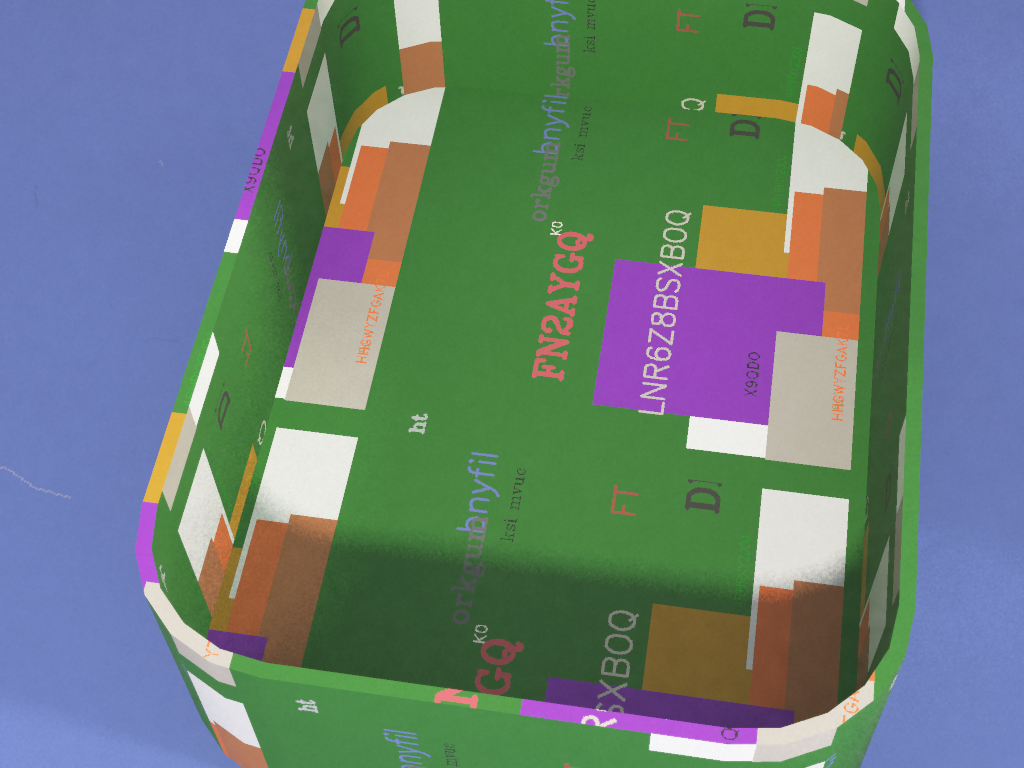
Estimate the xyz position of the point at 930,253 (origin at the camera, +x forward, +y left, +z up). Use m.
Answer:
(0.387, -0.097, 0.030)

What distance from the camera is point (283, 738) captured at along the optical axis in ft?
0.971

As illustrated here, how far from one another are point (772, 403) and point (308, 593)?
107mm

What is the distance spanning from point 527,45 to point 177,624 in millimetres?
181

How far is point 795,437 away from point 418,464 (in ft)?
0.264

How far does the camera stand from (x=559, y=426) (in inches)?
14.17

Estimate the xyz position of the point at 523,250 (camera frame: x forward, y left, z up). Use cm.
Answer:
(38.7, -0.3, 3.1)

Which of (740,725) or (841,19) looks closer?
(740,725)

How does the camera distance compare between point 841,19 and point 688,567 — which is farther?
point 841,19

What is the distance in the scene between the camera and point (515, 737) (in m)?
0.278

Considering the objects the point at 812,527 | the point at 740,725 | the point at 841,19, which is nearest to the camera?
the point at 740,725

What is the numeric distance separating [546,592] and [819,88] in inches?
5.57

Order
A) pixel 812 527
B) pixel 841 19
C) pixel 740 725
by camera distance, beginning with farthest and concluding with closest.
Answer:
pixel 841 19 → pixel 812 527 → pixel 740 725

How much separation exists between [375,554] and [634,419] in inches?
2.48

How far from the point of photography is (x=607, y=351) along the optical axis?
371 mm

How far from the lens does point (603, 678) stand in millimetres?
327

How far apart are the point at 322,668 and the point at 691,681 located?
72 millimetres

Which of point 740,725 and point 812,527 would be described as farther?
point 812,527

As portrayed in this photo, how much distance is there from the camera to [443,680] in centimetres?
32.8

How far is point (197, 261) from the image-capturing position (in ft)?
1.284

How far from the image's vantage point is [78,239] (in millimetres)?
396

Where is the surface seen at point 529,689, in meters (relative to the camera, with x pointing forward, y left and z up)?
(0.327, -0.003, -0.059)

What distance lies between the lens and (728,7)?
0.381 m
